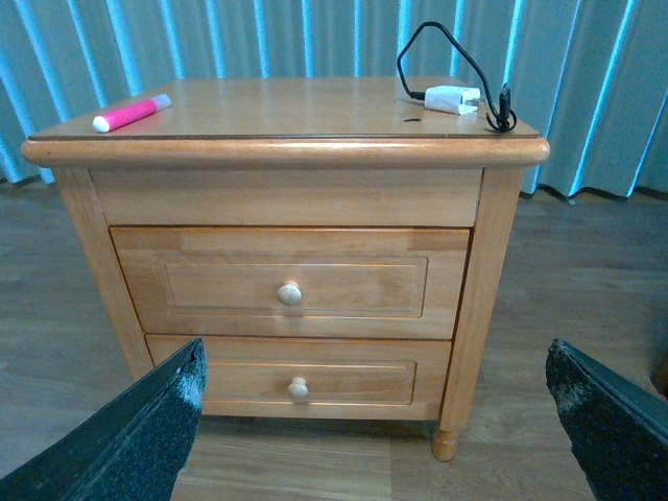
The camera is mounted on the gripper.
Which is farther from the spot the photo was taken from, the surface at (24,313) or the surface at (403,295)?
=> The surface at (24,313).
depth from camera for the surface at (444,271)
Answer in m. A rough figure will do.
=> 0.44 m.
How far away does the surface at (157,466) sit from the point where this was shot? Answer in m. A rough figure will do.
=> 0.08 m.
